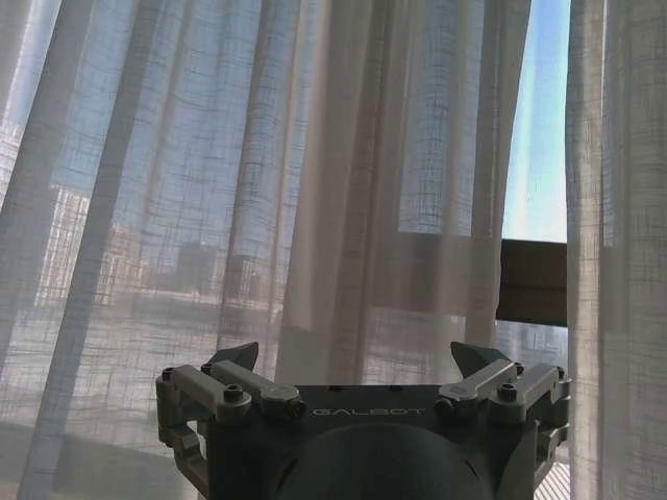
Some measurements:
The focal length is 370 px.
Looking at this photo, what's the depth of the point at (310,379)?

56.8 cm

